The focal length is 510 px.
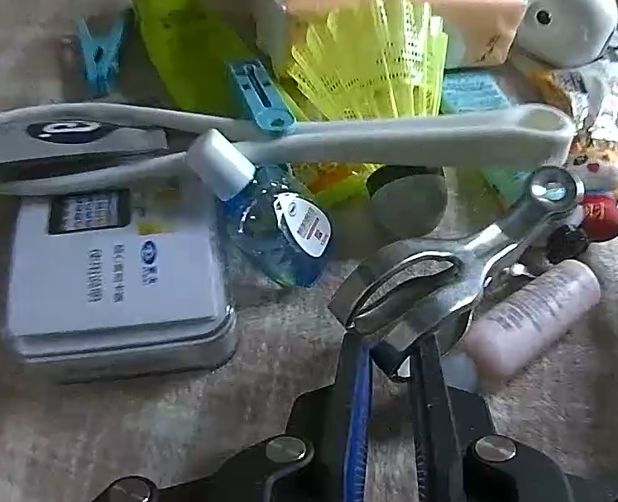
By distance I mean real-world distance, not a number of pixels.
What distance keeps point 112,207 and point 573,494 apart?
0.137 m

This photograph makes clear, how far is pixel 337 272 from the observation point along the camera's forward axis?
0.165m

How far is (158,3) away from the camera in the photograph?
20.1 centimetres

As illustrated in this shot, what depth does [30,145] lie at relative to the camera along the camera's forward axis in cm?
14.5

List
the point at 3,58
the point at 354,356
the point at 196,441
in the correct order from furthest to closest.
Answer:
the point at 3,58
the point at 196,441
the point at 354,356

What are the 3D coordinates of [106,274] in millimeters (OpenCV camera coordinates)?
(-57, 7, 133)

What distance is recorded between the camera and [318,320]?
15.7cm

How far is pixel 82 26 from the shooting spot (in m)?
0.206

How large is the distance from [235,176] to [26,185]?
0.068 m

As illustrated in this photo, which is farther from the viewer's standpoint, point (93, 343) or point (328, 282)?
point (328, 282)

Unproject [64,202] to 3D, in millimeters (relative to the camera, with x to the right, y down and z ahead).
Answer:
(-76, -14, 144)

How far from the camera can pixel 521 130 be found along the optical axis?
0.141 metres

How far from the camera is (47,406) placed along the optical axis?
0.135m

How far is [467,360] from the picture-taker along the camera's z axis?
0.443 ft

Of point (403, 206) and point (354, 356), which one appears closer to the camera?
point (354, 356)

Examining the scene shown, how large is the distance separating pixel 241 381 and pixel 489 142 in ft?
0.336

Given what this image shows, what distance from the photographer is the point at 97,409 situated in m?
0.137

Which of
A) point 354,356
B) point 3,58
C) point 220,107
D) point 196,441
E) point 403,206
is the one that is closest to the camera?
point 354,356

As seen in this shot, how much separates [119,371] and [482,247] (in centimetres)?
10.7

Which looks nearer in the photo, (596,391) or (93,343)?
(93,343)

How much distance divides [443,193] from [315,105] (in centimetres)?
5.8

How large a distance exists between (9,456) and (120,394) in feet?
0.143

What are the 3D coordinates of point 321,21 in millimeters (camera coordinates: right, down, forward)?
(2, -80, 165)
